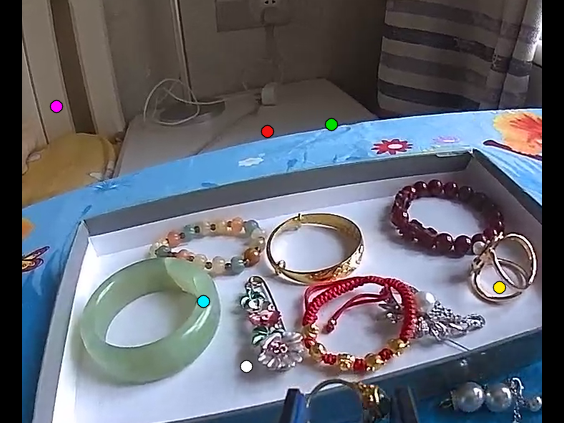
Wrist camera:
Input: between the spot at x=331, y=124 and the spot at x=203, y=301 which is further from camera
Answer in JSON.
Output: {"answer": "spot at x=331, y=124"}
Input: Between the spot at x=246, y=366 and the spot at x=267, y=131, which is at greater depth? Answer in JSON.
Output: {"answer": "spot at x=267, y=131"}
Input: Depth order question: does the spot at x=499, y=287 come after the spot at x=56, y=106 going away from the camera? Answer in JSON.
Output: {"answer": false}
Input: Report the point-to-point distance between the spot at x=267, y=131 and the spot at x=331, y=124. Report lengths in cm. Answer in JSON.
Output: {"answer_cm": 12.5}
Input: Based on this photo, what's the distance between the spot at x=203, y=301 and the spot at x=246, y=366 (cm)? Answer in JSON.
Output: {"answer_cm": 3.9}
